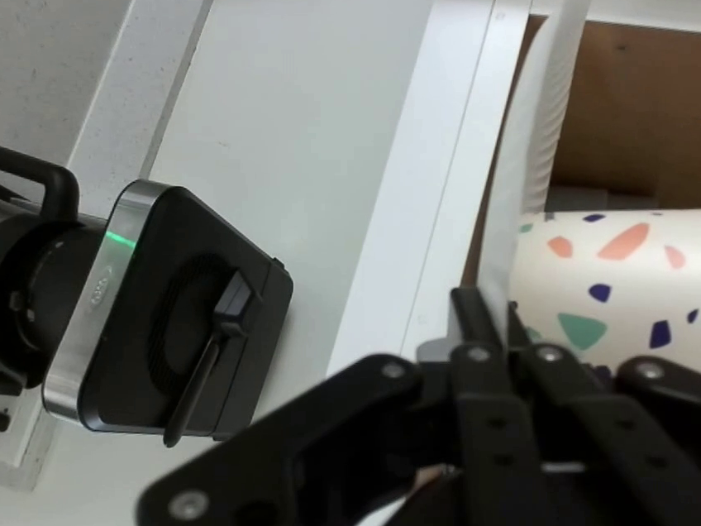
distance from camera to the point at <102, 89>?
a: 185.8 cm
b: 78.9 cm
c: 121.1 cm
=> b: 78.9 cm
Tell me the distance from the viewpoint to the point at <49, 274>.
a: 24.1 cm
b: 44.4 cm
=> b: 44.4 cm
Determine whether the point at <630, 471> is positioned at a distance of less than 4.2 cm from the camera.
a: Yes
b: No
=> b: No
